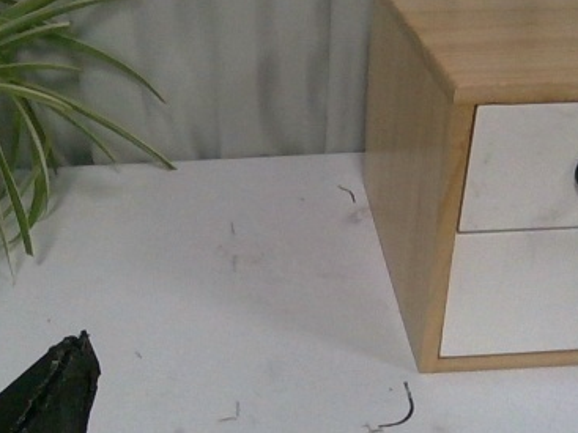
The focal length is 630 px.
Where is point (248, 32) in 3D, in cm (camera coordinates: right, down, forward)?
(-4.0, -17.9, 60.3)

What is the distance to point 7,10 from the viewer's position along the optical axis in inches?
21.71

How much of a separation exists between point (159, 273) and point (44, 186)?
15.7 cm

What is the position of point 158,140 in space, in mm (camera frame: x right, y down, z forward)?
(-140, -81, 667)

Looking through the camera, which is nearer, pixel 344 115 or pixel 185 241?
pixel 185 241

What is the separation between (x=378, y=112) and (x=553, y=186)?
0.672 ft

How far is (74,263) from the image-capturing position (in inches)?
20.98

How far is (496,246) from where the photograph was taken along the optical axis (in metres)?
0.368

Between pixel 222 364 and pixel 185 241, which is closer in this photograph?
pixel 222 364

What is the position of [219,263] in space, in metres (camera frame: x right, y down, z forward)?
(-0.059, 0.040, 0.533)

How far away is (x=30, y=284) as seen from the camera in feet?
1.672

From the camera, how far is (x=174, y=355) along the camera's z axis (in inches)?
17.53

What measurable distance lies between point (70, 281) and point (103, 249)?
0.045 m

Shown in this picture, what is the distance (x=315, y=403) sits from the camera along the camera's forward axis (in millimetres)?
408

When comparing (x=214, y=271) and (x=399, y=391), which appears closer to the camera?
(x=399, y=391)

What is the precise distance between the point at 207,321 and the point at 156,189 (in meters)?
0.202

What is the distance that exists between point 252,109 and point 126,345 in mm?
297

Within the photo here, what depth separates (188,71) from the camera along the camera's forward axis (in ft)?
2.058

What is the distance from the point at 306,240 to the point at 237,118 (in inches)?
6.79

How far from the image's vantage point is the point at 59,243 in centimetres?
55.7

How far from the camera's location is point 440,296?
0.389m

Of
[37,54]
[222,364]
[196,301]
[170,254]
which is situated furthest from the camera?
[37,54]

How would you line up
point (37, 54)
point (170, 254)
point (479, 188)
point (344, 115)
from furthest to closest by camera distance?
point (344, 115) > point (37, 54) > point (170, 254) > point (479, 188)
